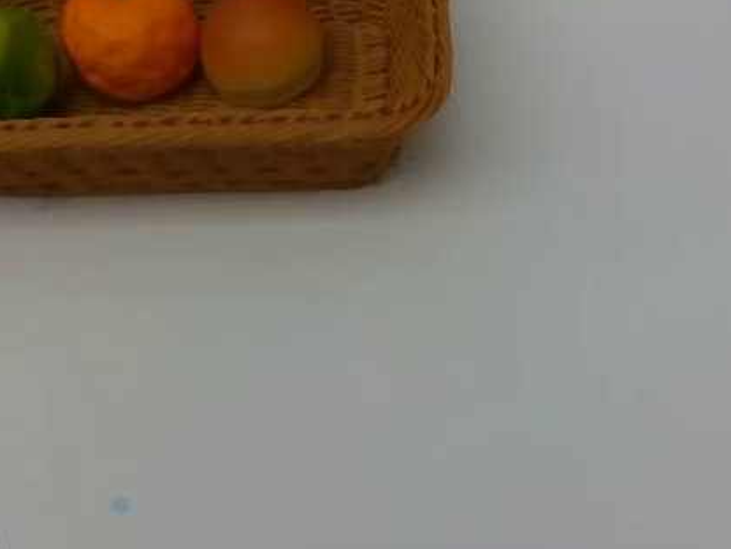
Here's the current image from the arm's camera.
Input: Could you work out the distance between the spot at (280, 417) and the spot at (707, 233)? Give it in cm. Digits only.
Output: 23.0
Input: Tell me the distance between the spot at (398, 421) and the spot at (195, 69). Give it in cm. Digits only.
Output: 26.5
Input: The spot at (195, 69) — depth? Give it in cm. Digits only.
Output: 61.5
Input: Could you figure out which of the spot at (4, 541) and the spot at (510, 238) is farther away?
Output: spot at (510, 238)
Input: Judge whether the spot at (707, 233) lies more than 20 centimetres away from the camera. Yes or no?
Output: Yes.
